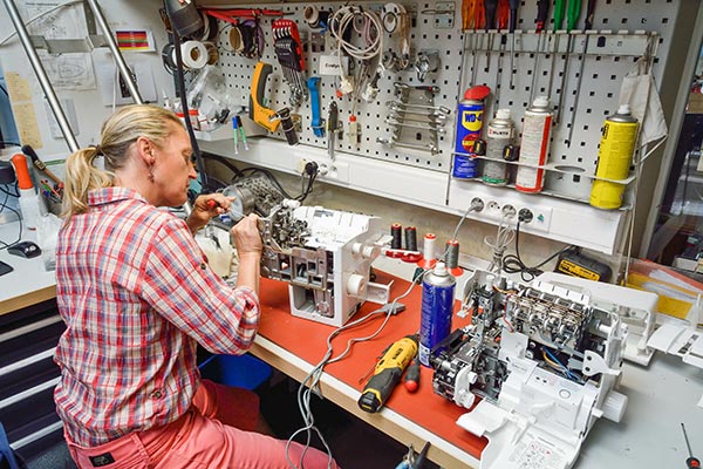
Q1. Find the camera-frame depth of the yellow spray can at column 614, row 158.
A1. ~1.45 metres.

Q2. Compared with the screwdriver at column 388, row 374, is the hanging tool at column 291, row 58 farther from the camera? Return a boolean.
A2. True

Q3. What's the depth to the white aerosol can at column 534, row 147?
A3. ~1.57 metres.

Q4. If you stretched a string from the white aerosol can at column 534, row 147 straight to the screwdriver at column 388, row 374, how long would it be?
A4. ~0.68 metres.

